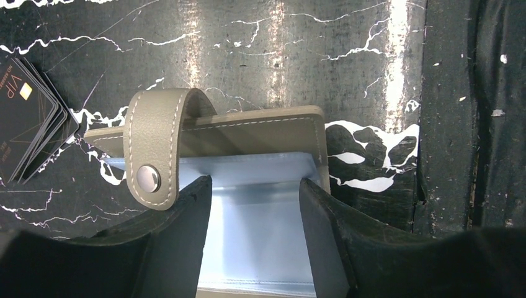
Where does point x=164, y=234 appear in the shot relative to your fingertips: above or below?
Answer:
Below
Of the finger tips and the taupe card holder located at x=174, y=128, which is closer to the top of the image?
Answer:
The taupe card holder located at x=174, y=128
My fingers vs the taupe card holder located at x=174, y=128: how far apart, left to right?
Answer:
Left by 1.0 in
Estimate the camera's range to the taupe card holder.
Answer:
Approximately 3.7 in
